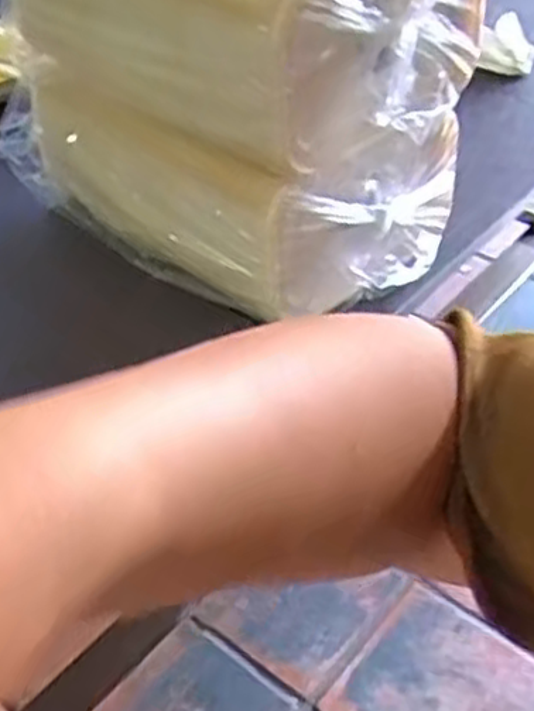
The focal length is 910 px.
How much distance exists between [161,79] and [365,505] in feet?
1.238

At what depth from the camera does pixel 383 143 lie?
590 millimetres

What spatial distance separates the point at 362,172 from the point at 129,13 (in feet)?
0.588

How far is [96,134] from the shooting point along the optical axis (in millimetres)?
621

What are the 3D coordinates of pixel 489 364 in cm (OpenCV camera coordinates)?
(7.4, 0.3, 30.7)

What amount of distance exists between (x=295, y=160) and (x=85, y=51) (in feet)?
0.567

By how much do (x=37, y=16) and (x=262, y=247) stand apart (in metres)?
0.219

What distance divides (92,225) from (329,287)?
0.639ft

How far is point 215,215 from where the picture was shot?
587 millimetres

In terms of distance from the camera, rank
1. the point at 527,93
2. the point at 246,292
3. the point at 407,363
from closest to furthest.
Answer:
the point at 407,363 < the point at 246,292 < the point at 527,93

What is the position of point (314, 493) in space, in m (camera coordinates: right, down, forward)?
(0.012, 0.034, 0.228)

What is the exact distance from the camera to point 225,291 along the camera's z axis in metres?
0.630

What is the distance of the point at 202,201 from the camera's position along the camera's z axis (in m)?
0.589

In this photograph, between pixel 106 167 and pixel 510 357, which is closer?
pixel 510 357

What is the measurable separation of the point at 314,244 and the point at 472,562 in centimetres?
33.2

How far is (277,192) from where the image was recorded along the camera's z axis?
1.828 feet

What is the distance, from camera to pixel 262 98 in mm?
497

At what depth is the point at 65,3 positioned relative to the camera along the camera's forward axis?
57.4cm

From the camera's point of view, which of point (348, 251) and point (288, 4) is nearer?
point (288, 4)

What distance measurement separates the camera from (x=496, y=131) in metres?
0.847

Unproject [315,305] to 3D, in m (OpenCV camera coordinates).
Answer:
(0.033, -0.035, 0.629)

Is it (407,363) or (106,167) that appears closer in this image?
(407,363)

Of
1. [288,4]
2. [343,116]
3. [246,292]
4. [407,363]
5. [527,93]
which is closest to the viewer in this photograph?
[407,363]
